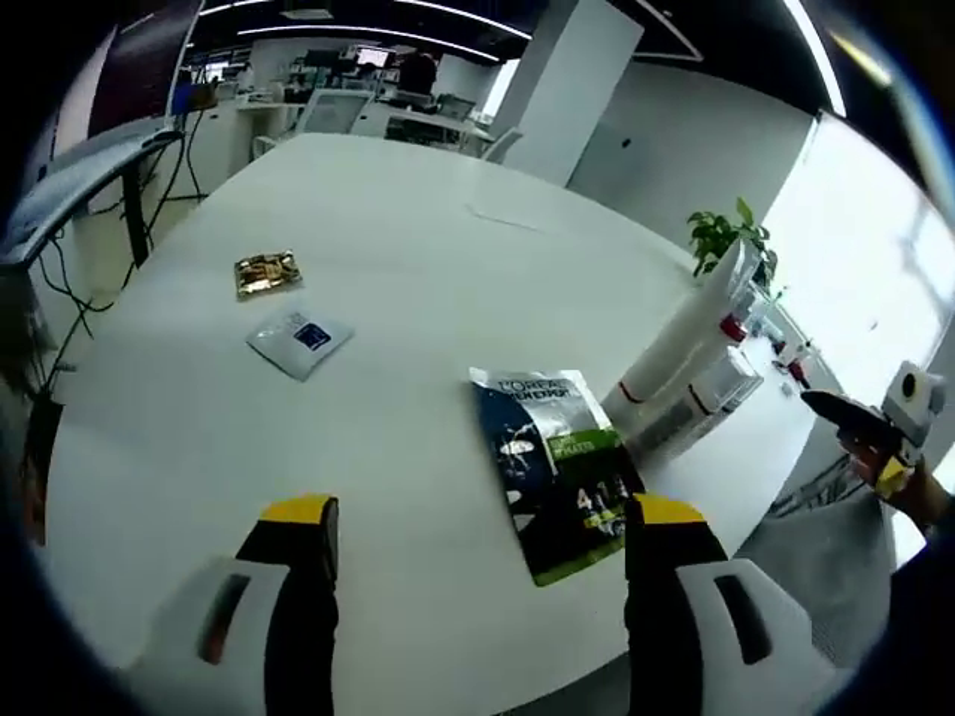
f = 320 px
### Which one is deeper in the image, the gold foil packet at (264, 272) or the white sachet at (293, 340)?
The gold foil packet.

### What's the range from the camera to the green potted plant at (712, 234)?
800 millimetres.

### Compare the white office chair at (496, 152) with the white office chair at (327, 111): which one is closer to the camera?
The white office chair at (327, 111).

